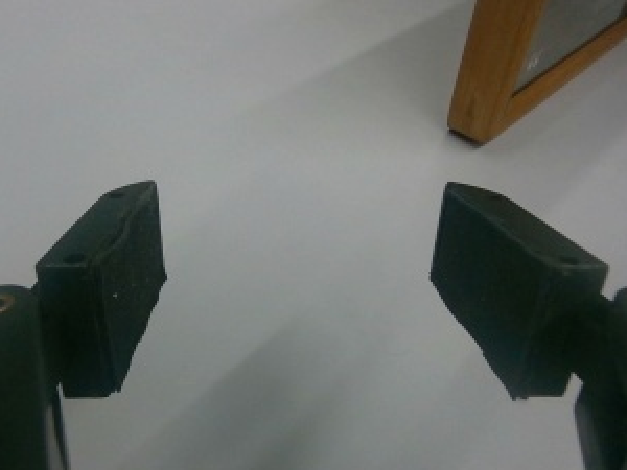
The camera is separated from the spot at pixel [218, 230] by 16.1 centimeters.
The distance from the camera to the spot at pixel [362, 15] comes out to 28.3 centimeters.
In this image, the depth of the spot at pixel [540, 21] is roughly 19.0 centimeters.
The camera is separated from the spot at pixel [21, 184] by 16.2 centimeters.
The range from the camera to the spot at pixel [327, 7] is 28.4 centimeters.
The photo places the spot at pixel [494, 90] at a depth of 19.6 centimeters.
The spot at pixel [80, 82] lies at roughly 20.7 centimeters from the camera.
